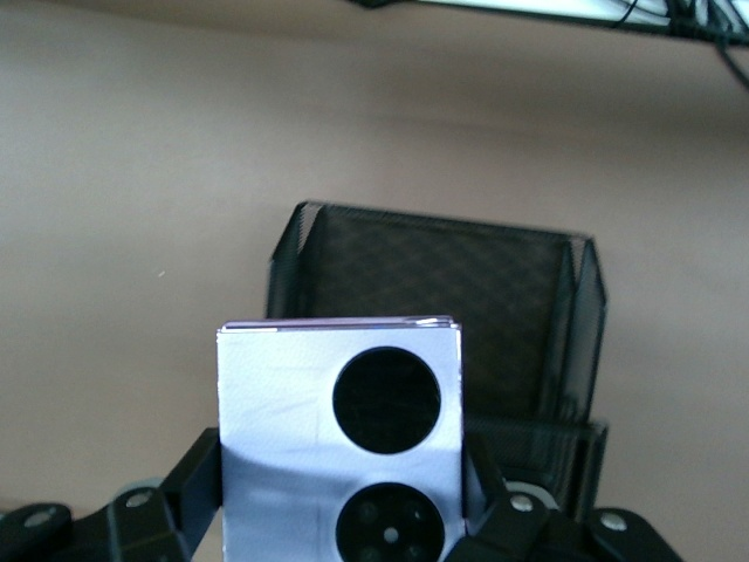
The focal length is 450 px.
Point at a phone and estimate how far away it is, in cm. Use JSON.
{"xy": [339, 422], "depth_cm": 13.7}
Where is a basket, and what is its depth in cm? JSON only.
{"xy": [433, 275], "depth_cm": 44.7}
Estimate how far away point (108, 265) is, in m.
0.481
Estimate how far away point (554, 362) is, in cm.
43.6
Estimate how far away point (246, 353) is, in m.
0.137
